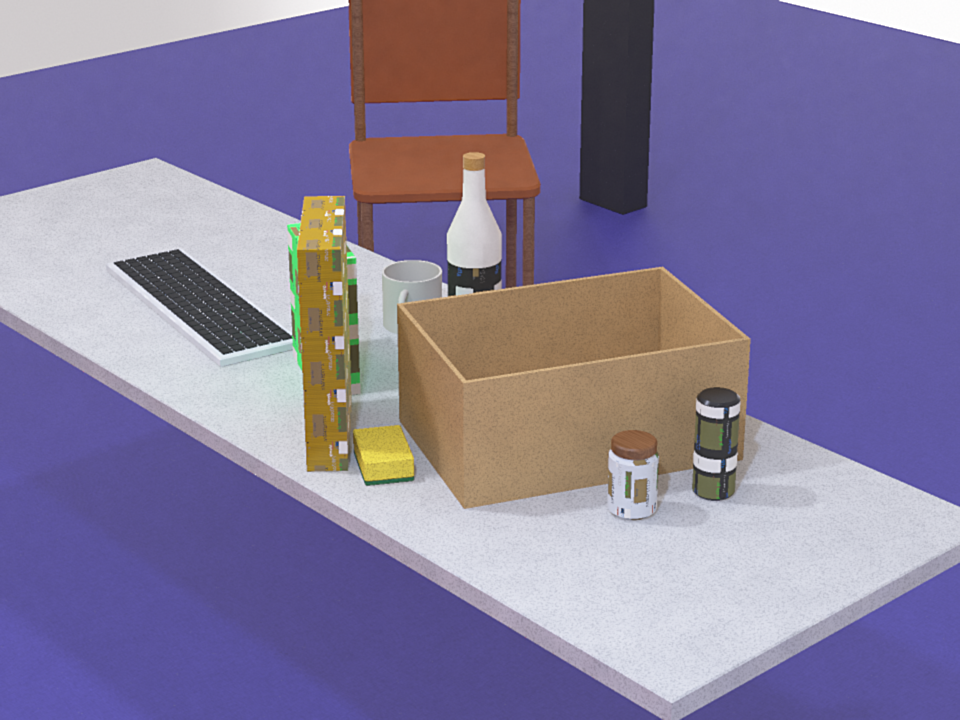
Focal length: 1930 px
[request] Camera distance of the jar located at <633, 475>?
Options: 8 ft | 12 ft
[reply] 8 ft
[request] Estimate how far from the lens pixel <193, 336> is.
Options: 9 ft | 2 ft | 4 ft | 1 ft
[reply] 9 ft
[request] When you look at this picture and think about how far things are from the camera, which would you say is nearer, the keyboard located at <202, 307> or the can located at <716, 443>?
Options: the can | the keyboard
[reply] the can
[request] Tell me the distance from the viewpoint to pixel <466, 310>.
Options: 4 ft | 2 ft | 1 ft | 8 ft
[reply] 8 ft
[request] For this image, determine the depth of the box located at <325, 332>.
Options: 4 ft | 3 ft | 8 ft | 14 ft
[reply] 8 ft
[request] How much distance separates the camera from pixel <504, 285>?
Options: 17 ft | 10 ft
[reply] 17 ft
